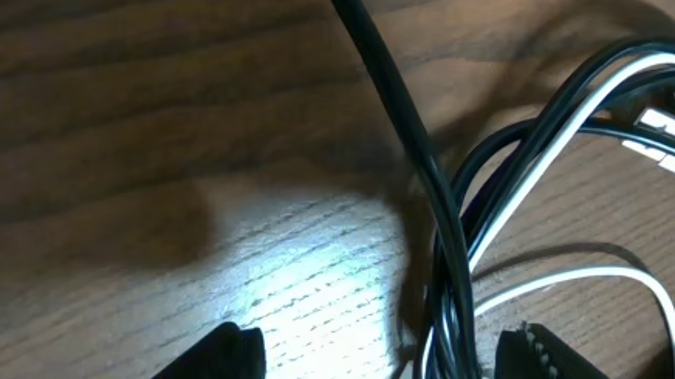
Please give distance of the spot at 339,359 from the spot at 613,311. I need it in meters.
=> Straight line: 0.087m.
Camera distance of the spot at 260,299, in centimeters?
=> Depth: 12.2cm.
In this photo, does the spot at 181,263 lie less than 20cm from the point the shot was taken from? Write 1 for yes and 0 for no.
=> 1
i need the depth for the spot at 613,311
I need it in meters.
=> 0.150m.
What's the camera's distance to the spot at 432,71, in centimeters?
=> 11.7cm, roughly.
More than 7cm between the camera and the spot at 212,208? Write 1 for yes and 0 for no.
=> 1
